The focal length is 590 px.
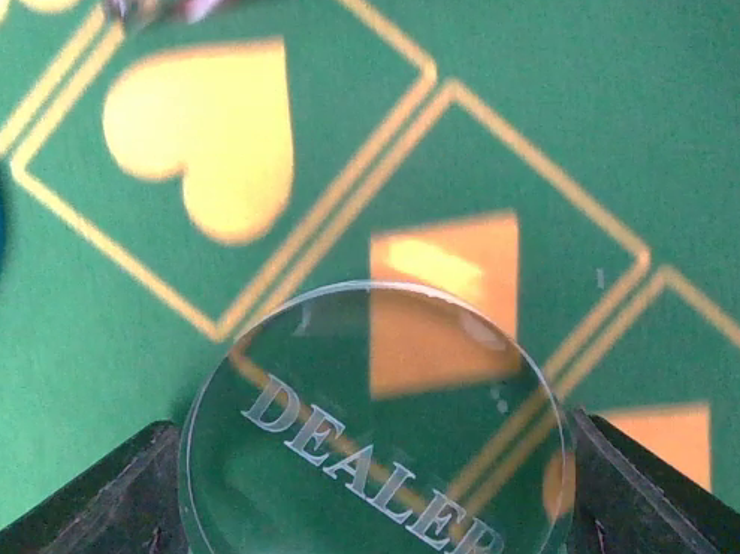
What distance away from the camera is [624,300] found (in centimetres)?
9.5

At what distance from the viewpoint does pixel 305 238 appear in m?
0.09

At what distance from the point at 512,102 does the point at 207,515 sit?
0.08m

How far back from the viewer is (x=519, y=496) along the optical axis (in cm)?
9.8

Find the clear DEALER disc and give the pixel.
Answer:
(378,444)

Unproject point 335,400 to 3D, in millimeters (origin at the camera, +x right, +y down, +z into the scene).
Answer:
(-6, 20, 95)

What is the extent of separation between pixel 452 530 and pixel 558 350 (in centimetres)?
3.5

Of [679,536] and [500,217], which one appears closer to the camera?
[679,536]

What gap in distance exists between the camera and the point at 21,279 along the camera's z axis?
3.70 inches

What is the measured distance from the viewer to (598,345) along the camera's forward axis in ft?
0.31

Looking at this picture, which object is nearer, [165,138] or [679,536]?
[679,536]

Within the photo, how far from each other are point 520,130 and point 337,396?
51mm

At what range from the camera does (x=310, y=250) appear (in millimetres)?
93

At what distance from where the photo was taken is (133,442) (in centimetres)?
8.4

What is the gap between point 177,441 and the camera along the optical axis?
0.09 meters

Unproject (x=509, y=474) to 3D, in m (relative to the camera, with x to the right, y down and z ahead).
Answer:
(0.023, 0.032, 0.097)

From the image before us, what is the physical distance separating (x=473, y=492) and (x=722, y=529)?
0.143 feet

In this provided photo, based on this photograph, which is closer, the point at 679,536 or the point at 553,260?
the point at 679,536
